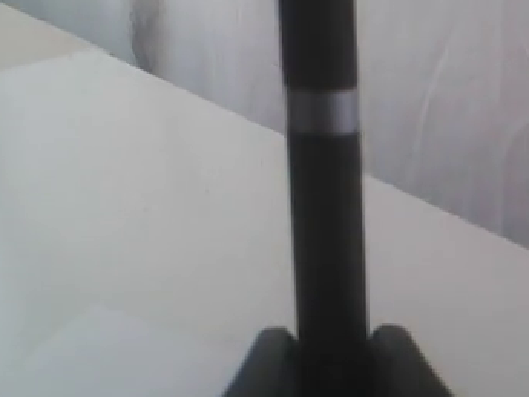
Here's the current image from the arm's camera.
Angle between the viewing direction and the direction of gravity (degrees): 63
